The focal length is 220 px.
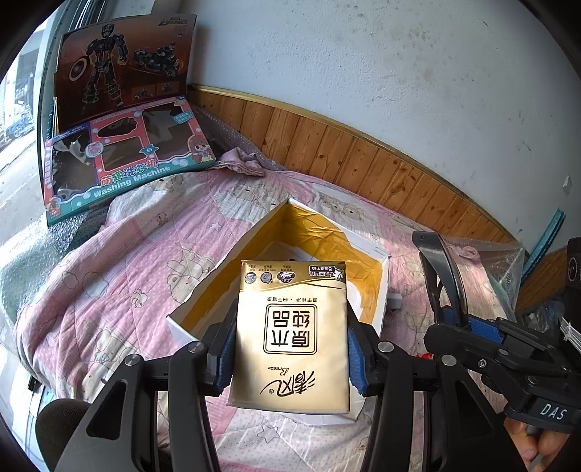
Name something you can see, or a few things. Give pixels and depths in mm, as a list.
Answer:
- gold tissue pack [291,338]: 90 mm
- box [381,287]: 343 mm

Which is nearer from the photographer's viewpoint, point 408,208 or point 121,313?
point 121,313

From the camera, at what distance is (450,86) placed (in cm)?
43.3

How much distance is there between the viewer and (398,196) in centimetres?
74.3

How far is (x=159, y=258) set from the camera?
37.1 cm

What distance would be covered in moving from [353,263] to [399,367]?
38.4cm

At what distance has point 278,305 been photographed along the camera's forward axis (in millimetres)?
97

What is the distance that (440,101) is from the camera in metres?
0.483

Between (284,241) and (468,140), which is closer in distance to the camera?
(284,241)

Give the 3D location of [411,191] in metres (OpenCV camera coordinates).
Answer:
(0.443, -0.201, 0.717)

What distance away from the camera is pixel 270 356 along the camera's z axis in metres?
0.086

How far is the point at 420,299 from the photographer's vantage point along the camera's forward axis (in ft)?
1.677

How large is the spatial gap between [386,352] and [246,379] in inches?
2.32

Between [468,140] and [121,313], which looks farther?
[468,140]

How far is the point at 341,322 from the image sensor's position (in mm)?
93

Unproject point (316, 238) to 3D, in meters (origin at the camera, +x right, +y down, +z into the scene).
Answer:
(0.052, -0.015, 0.441)

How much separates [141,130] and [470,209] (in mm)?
1186

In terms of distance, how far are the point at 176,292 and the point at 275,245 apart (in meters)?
0.229
